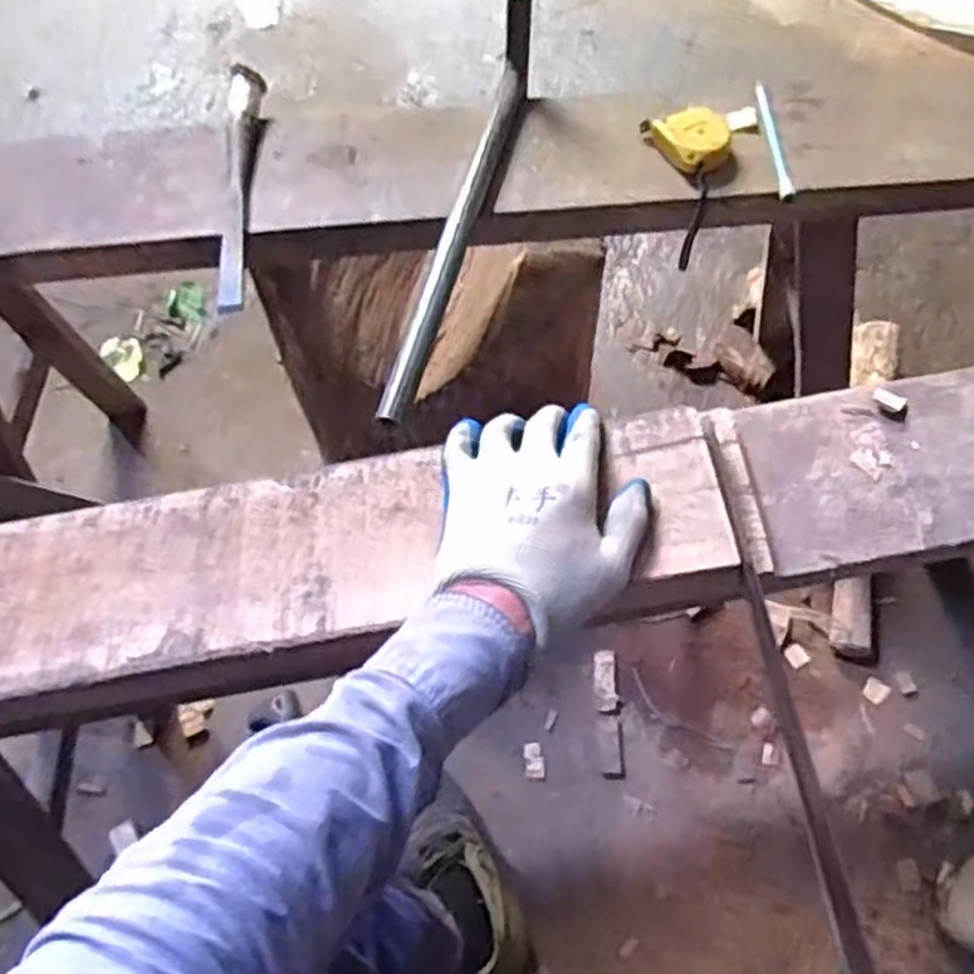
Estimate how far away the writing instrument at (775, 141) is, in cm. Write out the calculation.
Endpoints: (756, 83), (788, 201)
Physical span ≈ 10.3 cm
Span in pixels = √((788 - 756)² + (201 - 83)²) = 122 px
Focal length ≈ 840 px
Distance from the camera = focal length × physical span / span in pixels = 840 × 10.3 / 122 = 70.9 cm
